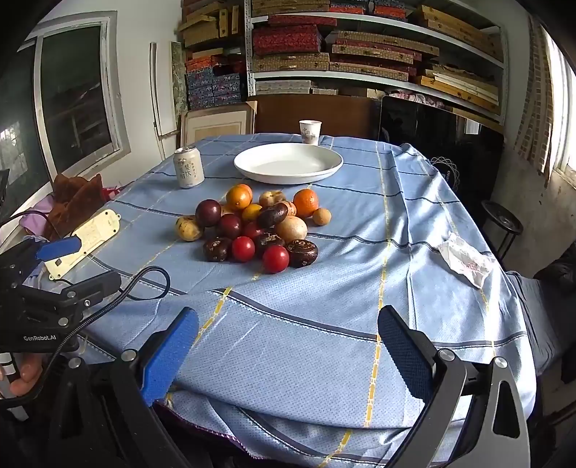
### How far does the camera sit from the spot at (151,300)? Report lengths in millimetres. No need to be exact. Digits only.
194

### Tell me the distance between the spot at (268,126) and the spot at (409,315). Report lengths in millimetres. No need to be exact. Digits only.
1558

### Is the spot at (268,126) less than 3000mm away from where the picture was taken?
yep

### What is the direct line distance between the spot at (151,300) and the spot at (379,77)? Report lengths in millimetres. No need to be exact. Digits only.
1618

